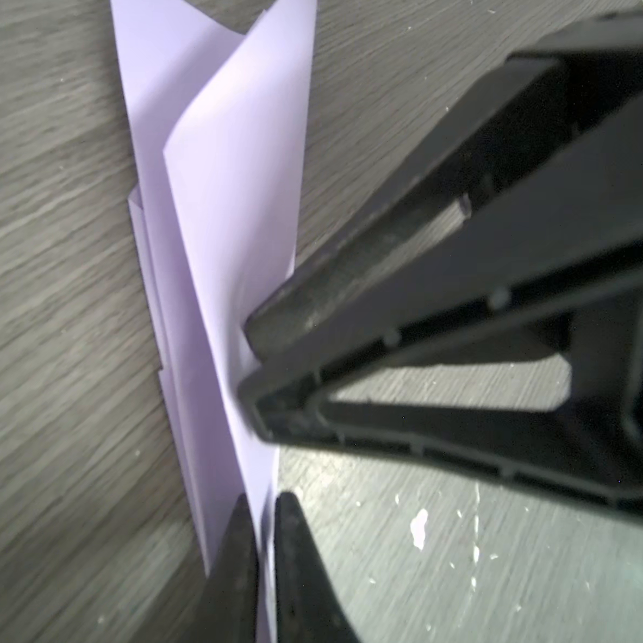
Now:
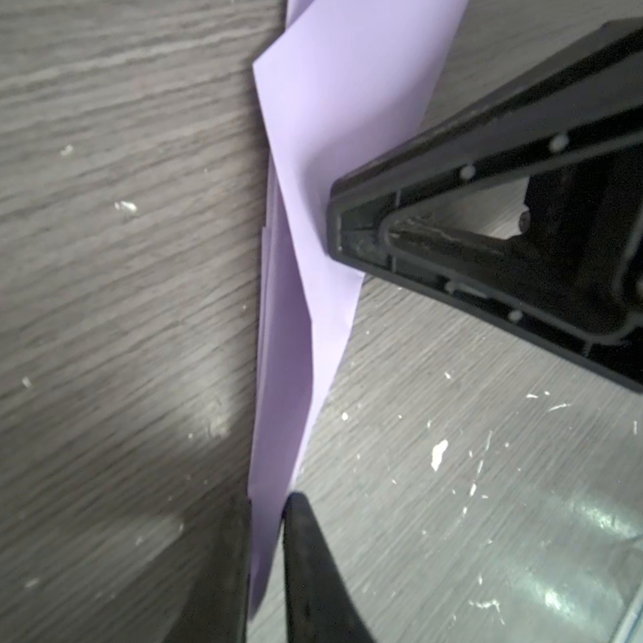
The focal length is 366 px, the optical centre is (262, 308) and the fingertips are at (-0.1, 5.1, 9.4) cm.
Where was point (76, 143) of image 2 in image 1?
out of view
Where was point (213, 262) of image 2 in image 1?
[92, 419]
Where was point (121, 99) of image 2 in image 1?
out of view
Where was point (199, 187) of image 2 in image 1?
[59, 350]
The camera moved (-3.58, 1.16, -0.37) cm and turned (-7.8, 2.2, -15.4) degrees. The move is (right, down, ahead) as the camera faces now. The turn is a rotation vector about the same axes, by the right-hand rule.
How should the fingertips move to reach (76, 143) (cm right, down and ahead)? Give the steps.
Same point in image 1: out of view, so can't triangulate
Estimated depth ≈ 7.6 cm
Right of the camera ≈ -3.9 cm
Down from the camera ≈ -3.2 cm
Offset = (right, down, depth) − fingertips = (-3.9, -3.2, 7.6) − (-0.1, 5.1, 9.4) = (-3.8, -8.3, -1.8) cm
Between the fingers? no
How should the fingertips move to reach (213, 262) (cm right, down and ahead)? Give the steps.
Same point in image 1: (92, 419)
Lens distortion: small
With the camera's turn undone = (92, 419) rotated by (7.8, -2.2, 15.4) degrees = (62, 318)
Shift in x = 62 − 213 = -151 px
Pixels from centre = 62 − 262 = -200 px
Depth = (focal length × move right − pixels from centre × move ahead) / shift = (366 × (-3.58) − (-200) × (-0.37)) / (-151) = (-1310.28 − 74) / (-151) = -1384.28 / (-151) = 9.2 cm
Right of the camera = (x − centre x) × depth / focal length = (213 − 262) × 9.2 / 366 = -1.2 cm
Down from the camera = (y − centre y) × depth / focal length = (262 − 308) × 9.2 / 366 = -1.2 cm
Offset = (right, down, depth) − fingertips = (-1.2, -1.2, 9.2) − (-0.1, 5.1, 9.4) = (-1.1, -6.3, -0.2) cm
Between the fingers? no
